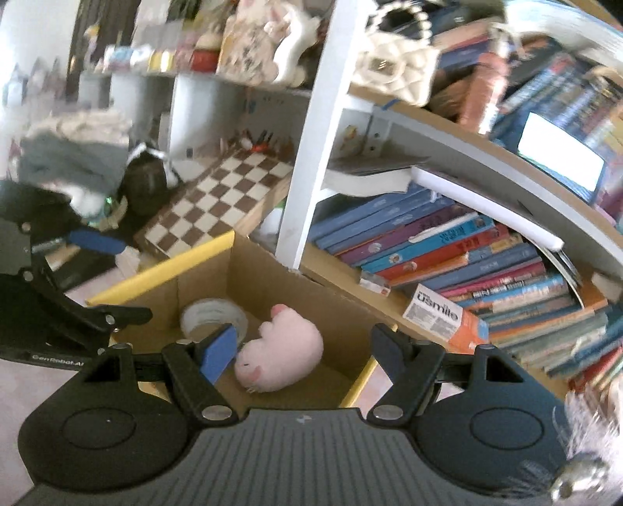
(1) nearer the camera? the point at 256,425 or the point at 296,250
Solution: point at 256,425
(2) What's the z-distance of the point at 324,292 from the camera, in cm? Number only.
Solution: 33.0
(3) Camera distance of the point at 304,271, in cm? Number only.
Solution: 49.3
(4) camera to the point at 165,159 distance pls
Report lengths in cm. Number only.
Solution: 48.8
